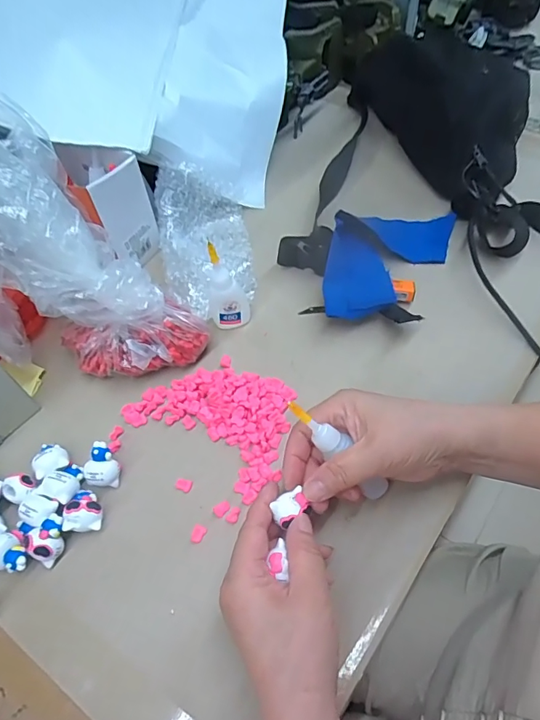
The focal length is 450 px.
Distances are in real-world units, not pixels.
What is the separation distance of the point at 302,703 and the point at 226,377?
25.3 centimetres

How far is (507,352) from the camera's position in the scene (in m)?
0.413

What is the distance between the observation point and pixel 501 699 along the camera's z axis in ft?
0.702

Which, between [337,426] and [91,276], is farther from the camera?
[91,276]

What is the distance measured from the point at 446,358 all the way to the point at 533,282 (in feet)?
0.523

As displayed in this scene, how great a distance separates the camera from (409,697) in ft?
1.186

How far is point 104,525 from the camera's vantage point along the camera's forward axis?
320 mm

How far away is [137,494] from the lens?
33.5cm

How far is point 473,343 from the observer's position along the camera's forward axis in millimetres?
425

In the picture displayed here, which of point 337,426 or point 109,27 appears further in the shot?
point 109,27

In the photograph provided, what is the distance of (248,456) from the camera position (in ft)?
1.144

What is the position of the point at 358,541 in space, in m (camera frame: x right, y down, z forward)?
(0.064, 0.132, 0.307)

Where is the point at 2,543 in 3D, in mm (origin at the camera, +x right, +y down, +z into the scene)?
(-182, 126, 298)

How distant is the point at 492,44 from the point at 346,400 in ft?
2.460

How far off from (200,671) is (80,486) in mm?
161

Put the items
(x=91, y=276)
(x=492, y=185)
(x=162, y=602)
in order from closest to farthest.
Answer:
1. (x=162, y=602)
2. (x=91, y=276)
3. (x=492, y=185)

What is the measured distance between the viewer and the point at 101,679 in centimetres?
26.3

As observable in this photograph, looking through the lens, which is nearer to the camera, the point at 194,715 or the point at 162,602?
the point at 194,715

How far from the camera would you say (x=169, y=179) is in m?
0.480

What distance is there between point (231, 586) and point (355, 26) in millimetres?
741

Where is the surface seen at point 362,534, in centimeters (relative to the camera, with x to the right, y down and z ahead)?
(6.8, 12.7, 31.0)

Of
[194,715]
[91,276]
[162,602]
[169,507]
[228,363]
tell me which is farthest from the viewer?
[228,363]

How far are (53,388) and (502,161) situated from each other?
1.713ft
